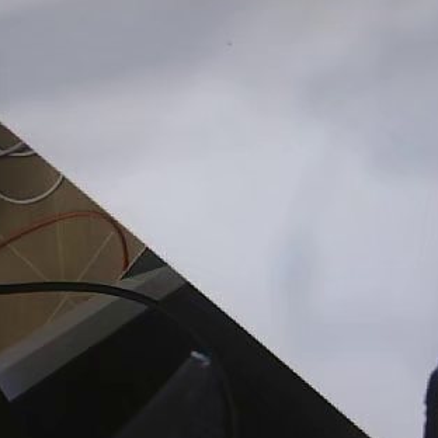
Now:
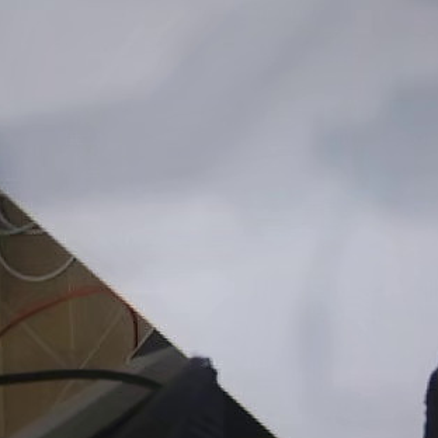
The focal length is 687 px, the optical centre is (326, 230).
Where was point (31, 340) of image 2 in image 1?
[21, 263]
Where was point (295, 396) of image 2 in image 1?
[286, 308]
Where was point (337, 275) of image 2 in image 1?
[329, 188]
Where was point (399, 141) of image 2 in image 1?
[394, 47]
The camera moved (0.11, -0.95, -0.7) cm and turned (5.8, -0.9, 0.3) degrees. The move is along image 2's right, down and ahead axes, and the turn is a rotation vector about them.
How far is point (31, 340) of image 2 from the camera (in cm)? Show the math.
Match in image 1: (21, 263)
Lens distortion: small
Without the rotation = (21, 263) rotated by (-5.8, 0.9, -0.3) degrees = (31, 334)
Shift in y = 334 - 340 = -6 px, too small to triangulate
Depth by eye ~ 131.3 cm
